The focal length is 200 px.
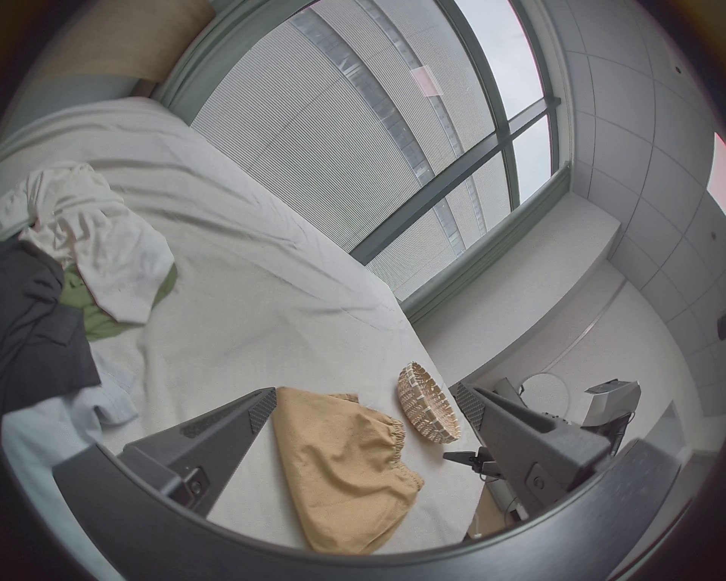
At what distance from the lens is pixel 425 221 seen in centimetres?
140.8

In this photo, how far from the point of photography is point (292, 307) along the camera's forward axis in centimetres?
43.7

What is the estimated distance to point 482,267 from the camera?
1.82 m

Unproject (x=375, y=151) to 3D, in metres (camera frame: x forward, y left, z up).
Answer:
(1.030, -0.075, 0.842)

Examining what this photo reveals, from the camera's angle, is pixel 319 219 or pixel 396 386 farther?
pixel 319 219

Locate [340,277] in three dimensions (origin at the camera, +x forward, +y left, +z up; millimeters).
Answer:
(833, 97, 60)

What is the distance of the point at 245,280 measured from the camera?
36.6 centimetres

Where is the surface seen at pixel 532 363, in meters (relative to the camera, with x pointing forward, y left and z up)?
(1.684, -1.905, -0.813)

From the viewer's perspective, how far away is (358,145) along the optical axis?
97.6cm

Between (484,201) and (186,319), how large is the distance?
199.9 cm

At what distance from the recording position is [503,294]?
1.71 meters

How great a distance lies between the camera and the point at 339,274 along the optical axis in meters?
0.85

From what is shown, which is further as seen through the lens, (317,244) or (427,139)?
(427,139)

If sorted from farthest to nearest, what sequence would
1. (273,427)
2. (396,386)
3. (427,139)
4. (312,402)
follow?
(427,139)
(396,386)
(312,402)
(273,427)

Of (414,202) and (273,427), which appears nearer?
(273,427)

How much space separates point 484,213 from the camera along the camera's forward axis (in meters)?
1.56

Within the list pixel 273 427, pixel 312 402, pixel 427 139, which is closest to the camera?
pixel 273 427

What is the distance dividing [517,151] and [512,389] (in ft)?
7.54

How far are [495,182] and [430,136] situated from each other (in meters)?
0.80

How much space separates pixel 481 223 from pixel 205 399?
6.871ft

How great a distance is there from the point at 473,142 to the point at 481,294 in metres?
1.42

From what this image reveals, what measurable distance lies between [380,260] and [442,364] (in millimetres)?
1232

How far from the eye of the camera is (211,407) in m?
0.18
